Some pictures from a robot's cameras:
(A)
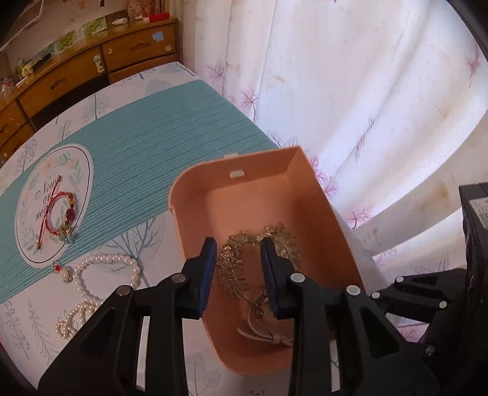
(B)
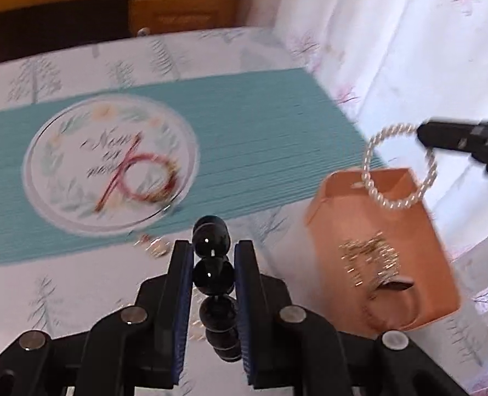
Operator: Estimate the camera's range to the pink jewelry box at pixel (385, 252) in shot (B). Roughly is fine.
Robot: ~0.32m
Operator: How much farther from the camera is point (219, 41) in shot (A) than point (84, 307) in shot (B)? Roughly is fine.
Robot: 0.15m
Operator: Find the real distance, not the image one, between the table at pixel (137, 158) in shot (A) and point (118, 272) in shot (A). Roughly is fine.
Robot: ~0.14m
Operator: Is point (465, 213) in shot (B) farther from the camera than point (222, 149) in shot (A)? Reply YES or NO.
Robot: YES
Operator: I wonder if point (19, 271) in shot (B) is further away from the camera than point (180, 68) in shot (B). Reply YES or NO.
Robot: NO
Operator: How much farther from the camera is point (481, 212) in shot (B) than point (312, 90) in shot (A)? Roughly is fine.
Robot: 0.12m
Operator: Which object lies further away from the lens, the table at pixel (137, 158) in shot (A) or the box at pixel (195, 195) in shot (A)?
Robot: the table
